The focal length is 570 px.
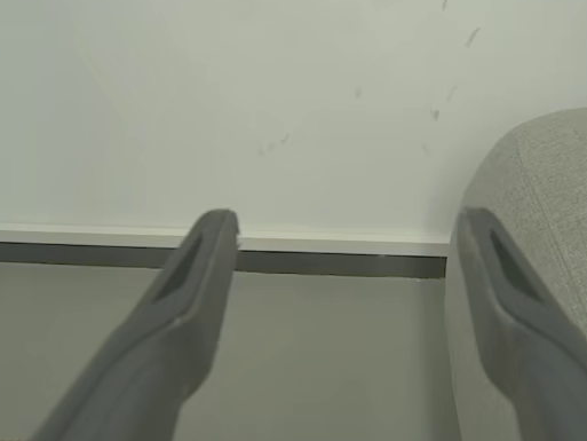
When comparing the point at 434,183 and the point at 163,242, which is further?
the point at 163,242

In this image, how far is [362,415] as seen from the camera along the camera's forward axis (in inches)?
24.13

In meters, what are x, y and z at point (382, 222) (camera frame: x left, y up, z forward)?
(-0.117, -0.001, 0.716)

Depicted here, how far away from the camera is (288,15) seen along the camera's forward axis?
0.585 meters

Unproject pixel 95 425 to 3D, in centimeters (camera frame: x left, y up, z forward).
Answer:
(2.3, -2.4, 7.0)

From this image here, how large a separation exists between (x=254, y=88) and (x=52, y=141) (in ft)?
0.898

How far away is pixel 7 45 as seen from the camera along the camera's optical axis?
664 millimetres

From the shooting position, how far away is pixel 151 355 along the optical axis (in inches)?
3.18

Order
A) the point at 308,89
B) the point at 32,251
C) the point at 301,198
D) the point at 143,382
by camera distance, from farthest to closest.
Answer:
the point at 32,251
the point at 301,198
the point at 308,89
the point at 143,382

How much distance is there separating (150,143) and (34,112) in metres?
0.141

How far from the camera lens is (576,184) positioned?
0.368 metres

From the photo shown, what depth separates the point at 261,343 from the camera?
70.8 centimetres

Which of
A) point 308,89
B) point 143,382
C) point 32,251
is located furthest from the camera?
point 32,251

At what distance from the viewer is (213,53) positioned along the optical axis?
0.624 m

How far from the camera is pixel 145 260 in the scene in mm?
815

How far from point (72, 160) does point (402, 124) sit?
1.370ft

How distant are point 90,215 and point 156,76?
240mm

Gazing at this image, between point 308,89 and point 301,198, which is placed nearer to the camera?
point 308,89

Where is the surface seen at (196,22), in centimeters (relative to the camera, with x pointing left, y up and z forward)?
(10.2, 21.3, 60.8)

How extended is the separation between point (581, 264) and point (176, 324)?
301 millimetres

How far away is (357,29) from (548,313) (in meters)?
0.549

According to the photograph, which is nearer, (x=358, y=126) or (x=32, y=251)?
(x=358, y=126)

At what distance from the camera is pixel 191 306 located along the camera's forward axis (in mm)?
89
